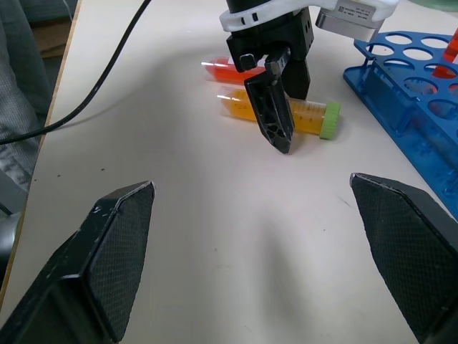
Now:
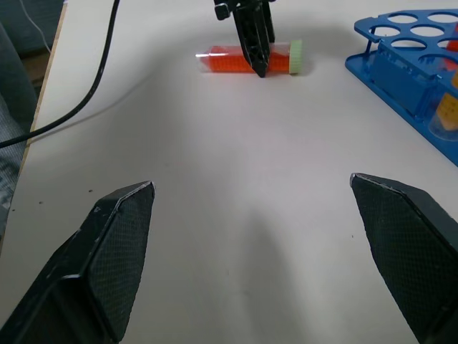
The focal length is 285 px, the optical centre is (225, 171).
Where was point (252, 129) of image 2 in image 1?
[251, 128]
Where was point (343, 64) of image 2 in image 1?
[341, 74]
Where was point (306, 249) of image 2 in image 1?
[284, 237]
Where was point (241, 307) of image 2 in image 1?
[225, 278]
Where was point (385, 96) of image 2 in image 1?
[373, 109]
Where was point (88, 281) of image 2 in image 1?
on the gripper
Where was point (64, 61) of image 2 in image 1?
[81, 44]
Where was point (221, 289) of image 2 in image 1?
[209, 263]
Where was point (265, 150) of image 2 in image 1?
[260, 149]
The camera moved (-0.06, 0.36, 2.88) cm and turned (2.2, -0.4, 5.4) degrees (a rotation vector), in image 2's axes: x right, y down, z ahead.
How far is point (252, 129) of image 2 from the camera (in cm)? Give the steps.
Same point in image 1: (251, 128)
Lens distortion: small
With the camera's turn undone = (251, 128) rotated by (-2.2, 0.4, -5.4) degrees = (249, 137)
Parallax in y = 137 − 129 = 8 px, too small to triangulate
Depth ≈ 24.3 cm
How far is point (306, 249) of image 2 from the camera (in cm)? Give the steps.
Same point in image 1: (284, 237)
Lens distortion: small
With the camera's turn undone = (284, 237) rotated by (-2.2, 0.4, -5.4) degrees = (293, 243)
Parallax in x = 293 − 306 = -13 px
Pixels from centre = 293 − 225 = 68 px
Depth = (focal length × move right − pixels from centre × move ahead) ÷ parallax = (285 × (-0.06) − 68 × 2.88) ÷ (-13) = (-17.1 − 195.84) ÷ (-13) = -212.94 ÷ (-13) = 16.4 cm
